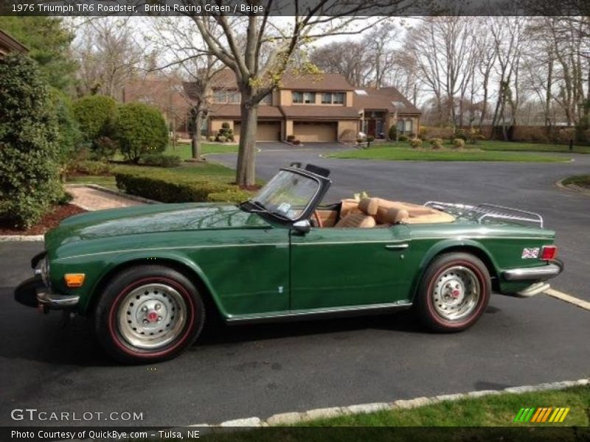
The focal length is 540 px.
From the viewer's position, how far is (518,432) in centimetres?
297

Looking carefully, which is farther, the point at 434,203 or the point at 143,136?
the point at 143,136

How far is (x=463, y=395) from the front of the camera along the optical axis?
3.46 m

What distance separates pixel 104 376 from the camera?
3664 mm

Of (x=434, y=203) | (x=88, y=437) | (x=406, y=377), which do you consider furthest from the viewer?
(x=434, y=203)

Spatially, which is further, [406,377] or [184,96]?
[184,96]

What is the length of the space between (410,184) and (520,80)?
54.9 meters

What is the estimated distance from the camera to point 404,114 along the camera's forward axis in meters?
61.5

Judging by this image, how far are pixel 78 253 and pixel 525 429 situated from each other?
119 inches

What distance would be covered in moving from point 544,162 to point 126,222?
32458 mm

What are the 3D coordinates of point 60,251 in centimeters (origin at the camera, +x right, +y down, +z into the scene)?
(-163, 21, 373)

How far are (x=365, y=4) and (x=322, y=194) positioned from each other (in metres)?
10.5

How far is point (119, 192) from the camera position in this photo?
47.0ft

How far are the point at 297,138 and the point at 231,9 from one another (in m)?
42.7

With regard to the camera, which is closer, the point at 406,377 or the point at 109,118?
the point at 406,377

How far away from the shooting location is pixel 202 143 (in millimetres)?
52031

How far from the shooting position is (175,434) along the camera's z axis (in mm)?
2934

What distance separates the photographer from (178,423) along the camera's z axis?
122 inches

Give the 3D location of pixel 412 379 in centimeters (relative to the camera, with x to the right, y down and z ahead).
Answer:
(82, 110, 374)

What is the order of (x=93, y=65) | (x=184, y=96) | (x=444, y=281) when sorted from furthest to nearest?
(x=93, y=65)
(x=184, y=96)
(x=444, y=281)

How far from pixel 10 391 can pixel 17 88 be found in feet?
19.7

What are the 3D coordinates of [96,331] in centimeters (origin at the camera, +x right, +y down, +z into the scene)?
(-137, 76, 371)

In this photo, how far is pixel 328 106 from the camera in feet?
193
